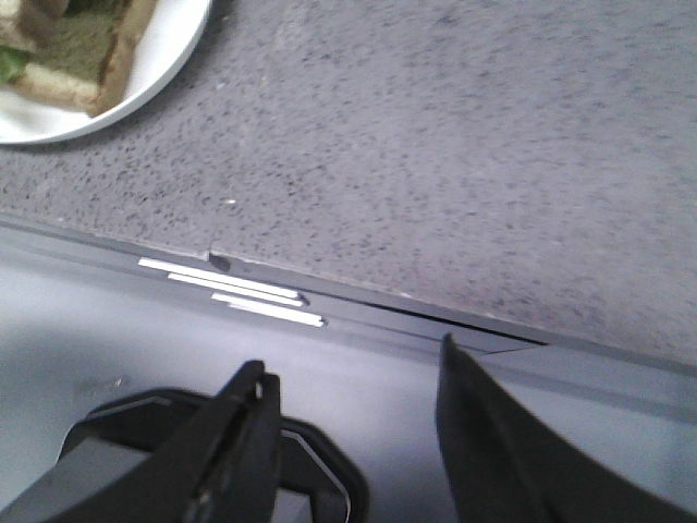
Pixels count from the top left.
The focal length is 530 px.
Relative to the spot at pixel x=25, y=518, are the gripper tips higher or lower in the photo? higher
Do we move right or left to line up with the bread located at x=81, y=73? left
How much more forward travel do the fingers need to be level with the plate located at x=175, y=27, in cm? roughly 20 cm
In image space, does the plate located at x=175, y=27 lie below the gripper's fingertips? no
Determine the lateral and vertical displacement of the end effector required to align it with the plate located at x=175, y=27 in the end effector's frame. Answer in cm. 9 cm to the left / 8 cm up
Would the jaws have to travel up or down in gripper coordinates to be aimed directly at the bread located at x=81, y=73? up
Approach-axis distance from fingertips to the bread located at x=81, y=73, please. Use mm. roughly 169 mm
